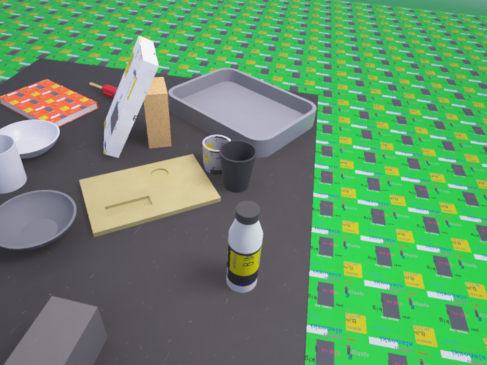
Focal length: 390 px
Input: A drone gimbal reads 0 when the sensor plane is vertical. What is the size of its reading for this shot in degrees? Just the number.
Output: 40
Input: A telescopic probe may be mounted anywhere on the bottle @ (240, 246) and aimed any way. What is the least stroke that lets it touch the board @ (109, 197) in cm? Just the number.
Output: 14.4
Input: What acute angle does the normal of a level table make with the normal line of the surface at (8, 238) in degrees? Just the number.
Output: 41
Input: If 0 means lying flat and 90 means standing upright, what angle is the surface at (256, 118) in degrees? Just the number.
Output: 0
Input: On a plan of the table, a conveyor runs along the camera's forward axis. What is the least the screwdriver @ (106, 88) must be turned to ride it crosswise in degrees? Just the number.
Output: 31
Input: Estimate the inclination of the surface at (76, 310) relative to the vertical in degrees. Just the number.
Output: 90
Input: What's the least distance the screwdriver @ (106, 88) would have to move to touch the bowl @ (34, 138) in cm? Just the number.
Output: 18.1
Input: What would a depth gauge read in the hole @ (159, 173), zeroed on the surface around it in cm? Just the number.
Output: 0.4
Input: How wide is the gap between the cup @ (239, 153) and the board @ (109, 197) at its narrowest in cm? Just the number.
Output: 2.1
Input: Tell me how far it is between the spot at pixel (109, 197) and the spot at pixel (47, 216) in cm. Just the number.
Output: 10.1
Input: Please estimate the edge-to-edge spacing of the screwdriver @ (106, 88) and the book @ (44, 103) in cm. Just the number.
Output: 4.4
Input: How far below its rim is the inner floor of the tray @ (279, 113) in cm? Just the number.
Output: 3.4
